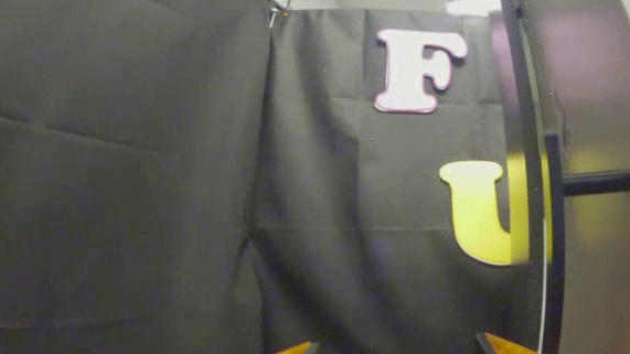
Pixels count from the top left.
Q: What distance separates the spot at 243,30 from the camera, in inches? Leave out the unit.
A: 39.9
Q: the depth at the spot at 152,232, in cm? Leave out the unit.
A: 69.0
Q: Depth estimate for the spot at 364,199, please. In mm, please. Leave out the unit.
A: 910
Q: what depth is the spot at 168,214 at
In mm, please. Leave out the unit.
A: 734
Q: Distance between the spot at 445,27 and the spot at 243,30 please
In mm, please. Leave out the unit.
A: 687
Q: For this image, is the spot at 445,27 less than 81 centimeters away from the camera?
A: No
